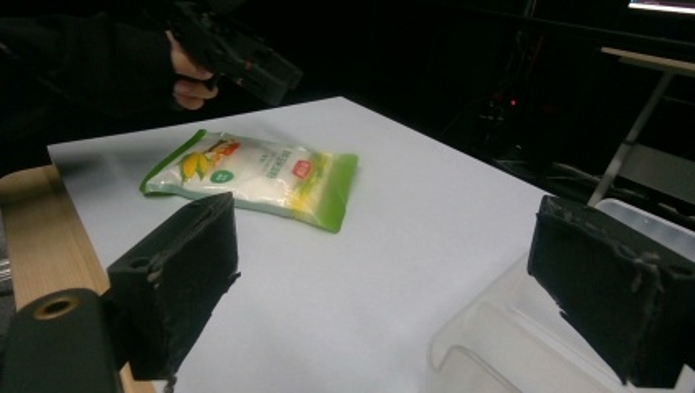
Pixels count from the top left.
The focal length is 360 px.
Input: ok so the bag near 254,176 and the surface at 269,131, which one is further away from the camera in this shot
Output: surface at 269,131
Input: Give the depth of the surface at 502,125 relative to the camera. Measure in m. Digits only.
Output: 2.057
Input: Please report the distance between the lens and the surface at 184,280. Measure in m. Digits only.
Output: 0.069
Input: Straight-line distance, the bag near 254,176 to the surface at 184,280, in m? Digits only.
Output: 0.342
